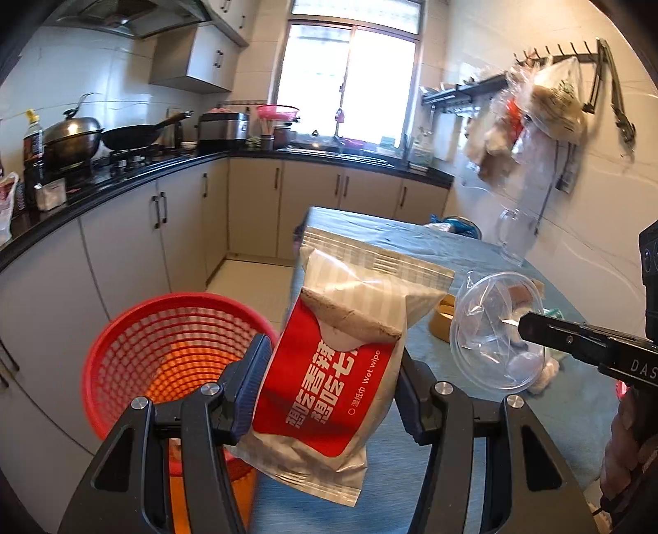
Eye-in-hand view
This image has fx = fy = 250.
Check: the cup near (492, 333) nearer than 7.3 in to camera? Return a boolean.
True
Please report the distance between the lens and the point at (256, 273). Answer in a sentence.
The depth of the point at (256, 273) is 65.2 in.
